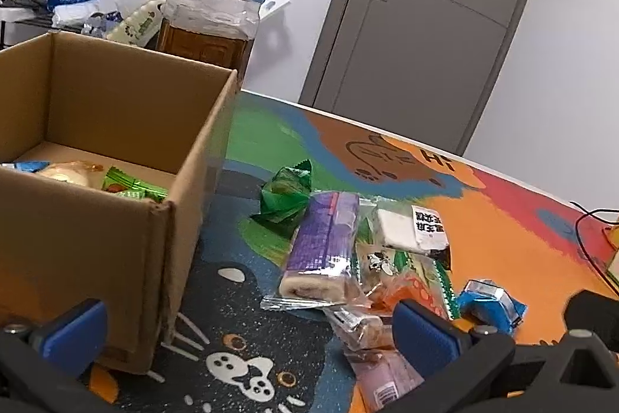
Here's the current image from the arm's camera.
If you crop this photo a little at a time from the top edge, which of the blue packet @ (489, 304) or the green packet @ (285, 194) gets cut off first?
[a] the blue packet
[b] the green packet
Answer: [b] the green packet
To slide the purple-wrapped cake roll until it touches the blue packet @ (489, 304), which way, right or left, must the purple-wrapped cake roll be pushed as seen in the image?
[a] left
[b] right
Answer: [b] right
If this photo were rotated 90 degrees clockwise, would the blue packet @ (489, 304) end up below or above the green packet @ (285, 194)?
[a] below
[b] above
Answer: [a] below
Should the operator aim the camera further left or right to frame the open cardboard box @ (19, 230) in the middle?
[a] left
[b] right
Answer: [a] left
